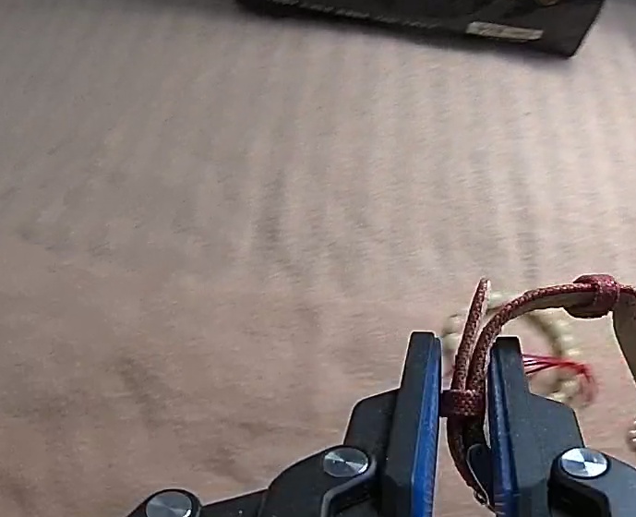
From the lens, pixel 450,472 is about 0.223 m away.
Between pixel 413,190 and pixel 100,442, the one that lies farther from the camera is pixel 413,190.
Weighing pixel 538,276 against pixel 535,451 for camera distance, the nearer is pixel 535,451.
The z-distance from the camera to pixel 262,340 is 0.251 m.
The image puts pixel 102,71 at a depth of 0.323 m.
